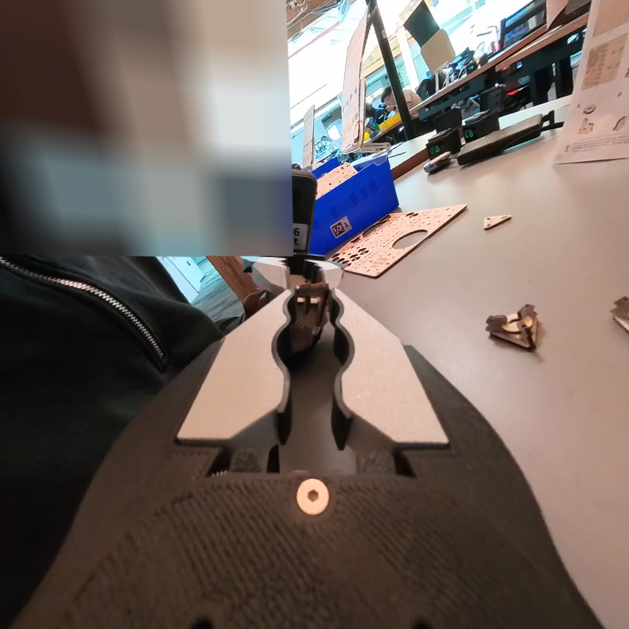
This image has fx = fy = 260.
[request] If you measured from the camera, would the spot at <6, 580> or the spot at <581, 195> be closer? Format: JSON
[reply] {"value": "spot at <6, 580>"}
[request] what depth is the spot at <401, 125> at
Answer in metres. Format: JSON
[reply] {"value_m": 3.892}
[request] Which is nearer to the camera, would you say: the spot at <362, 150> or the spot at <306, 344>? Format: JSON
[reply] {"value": "spot at <306, 344>"}
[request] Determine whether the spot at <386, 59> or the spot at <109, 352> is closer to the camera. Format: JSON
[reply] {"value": "spot at <109, 352>"}
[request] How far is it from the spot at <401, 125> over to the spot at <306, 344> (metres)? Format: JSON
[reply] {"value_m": 4.765}
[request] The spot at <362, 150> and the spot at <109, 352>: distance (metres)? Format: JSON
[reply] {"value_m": 1.334}
